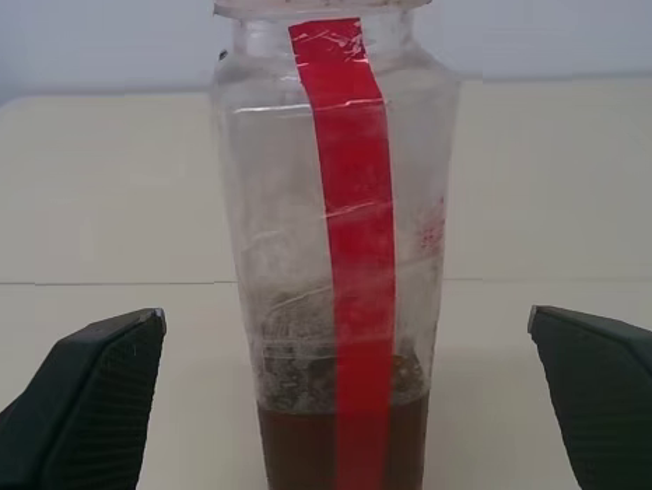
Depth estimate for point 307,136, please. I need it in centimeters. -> It's about 9.7cm away.
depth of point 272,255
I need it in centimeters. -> Estimated at 10.9cm.
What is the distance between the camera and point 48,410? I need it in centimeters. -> Around 6.1cm.
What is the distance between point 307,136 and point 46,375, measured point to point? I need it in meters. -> About 0.056m apart.
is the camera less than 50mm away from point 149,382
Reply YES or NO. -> NO.
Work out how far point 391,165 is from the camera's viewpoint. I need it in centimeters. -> Estimated at 10.0cm.
